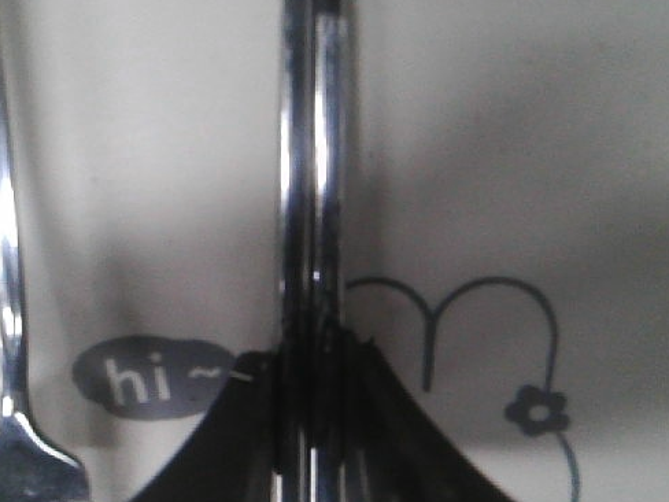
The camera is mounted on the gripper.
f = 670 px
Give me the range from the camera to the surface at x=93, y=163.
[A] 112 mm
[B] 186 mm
A
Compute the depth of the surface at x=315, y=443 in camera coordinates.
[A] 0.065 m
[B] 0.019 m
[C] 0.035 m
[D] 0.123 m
D
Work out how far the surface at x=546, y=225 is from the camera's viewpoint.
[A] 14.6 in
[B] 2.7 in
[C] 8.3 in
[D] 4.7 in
D
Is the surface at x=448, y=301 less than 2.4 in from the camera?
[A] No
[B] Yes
A
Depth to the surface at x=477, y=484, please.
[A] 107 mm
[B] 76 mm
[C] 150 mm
B
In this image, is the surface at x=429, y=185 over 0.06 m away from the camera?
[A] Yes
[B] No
A
